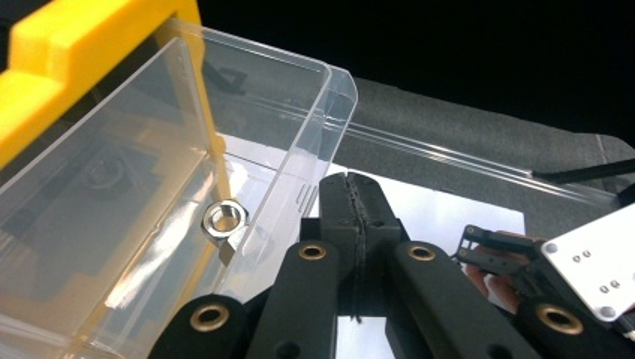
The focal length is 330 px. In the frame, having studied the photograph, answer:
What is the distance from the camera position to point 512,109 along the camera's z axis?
53.61 inches

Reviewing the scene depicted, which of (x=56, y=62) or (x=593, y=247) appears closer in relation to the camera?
(x=56, y=62)

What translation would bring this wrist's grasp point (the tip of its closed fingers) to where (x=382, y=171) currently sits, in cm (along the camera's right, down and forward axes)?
(25.8, -4.2, 122.3)

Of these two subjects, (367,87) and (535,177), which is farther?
(367,87)

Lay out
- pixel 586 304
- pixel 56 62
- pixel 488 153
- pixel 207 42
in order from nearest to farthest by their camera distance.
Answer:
pixel 56 62 < pixel 207 42 < pixel 586 304 < pixel 488 153

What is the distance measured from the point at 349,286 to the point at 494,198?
4.648 feet

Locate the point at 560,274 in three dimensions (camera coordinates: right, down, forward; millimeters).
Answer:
(171, 67, 227)

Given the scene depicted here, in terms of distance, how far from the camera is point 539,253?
244 millimetres

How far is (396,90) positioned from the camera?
1597 millimetres

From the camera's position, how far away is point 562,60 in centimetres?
112.6

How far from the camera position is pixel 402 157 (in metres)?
1.385

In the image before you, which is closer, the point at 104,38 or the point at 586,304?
the point at 104,38

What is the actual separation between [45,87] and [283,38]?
4.637ft

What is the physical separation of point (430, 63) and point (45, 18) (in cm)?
137.1

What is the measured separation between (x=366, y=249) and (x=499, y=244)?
0.252 metres

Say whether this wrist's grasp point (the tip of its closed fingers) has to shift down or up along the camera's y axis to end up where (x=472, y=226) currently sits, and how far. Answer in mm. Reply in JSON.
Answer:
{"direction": "down", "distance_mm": 36}

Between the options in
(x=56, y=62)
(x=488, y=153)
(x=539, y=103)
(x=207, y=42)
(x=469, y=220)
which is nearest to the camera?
(x=56, y=62)

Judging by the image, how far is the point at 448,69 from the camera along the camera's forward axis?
128.7 cm

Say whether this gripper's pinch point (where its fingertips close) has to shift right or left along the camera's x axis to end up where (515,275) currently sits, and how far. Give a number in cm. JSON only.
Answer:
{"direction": "right", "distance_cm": 15.5}

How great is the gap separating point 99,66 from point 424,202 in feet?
1.354

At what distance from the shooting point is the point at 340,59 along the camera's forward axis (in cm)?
139.1

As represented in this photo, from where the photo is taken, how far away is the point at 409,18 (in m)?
1.142

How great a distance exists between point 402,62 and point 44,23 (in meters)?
1.370

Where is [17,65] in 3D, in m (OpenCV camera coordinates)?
(-0.084, -0.032, 0.090)

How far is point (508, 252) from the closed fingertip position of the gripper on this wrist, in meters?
0.235

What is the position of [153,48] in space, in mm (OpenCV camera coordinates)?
(-62, -50, 123)

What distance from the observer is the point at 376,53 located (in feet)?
4.317
